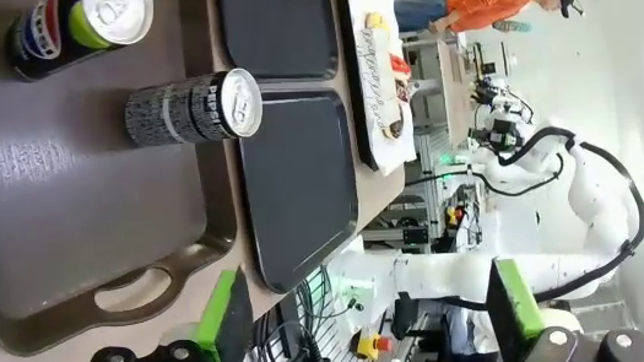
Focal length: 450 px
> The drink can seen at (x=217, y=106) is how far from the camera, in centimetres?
30.5 centimetres
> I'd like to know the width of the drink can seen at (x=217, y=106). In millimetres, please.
46 millimetres
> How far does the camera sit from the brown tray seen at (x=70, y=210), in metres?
0.291 metres
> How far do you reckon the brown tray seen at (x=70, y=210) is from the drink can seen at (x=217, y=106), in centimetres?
14.4 centimetres
